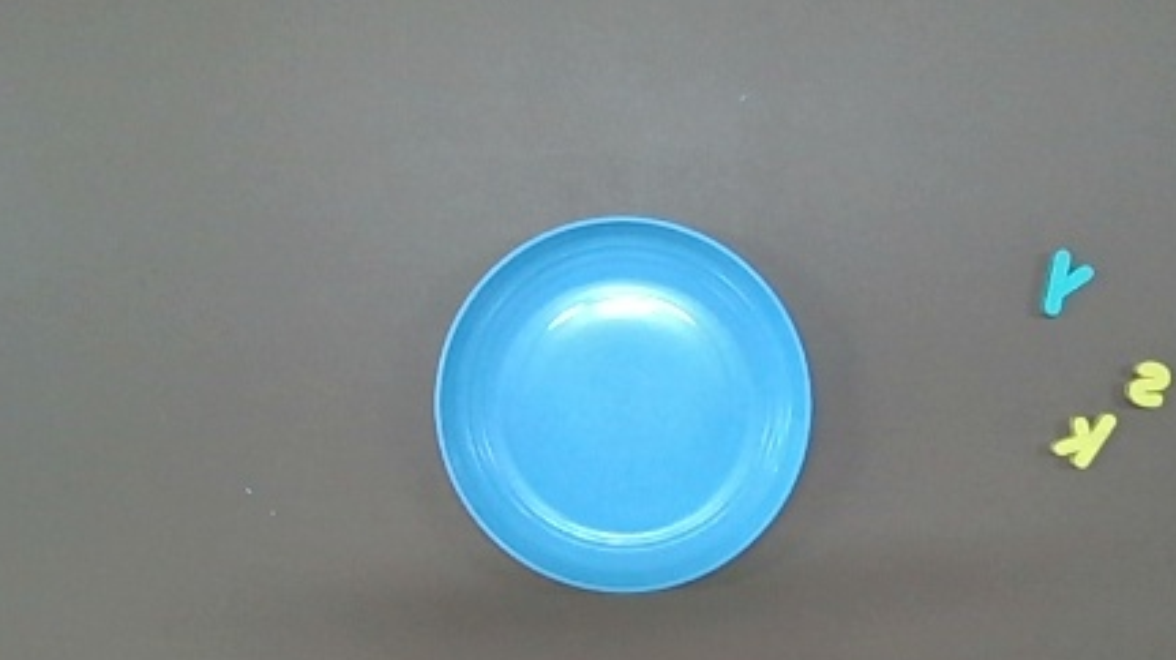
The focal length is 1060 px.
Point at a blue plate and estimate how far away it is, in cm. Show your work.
Pixel: (620, 377)
Opposite edges: (437, 405), (809, 405)
Size in the image = 809 - 437 = 372 px
Physical size ~ 19.5 cm
Distance from the camera = focal length * physical size / size in the image = 1060 * 19.5 / 372 = 55.6 cm
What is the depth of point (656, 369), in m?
0.569
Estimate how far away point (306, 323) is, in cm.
57.4
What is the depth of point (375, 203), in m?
0.564
